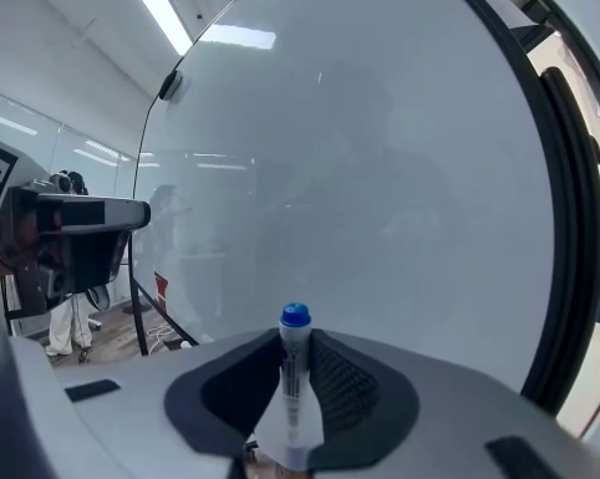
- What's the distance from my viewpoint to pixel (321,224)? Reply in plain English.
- Roughly 6.0 inches from the viewpoint.
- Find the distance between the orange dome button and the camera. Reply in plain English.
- I can't see the orange dome button here.
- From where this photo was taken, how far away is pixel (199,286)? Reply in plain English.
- About 10.9 inches from the camera.
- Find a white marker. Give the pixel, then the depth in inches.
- (293,387), 4.0 inches
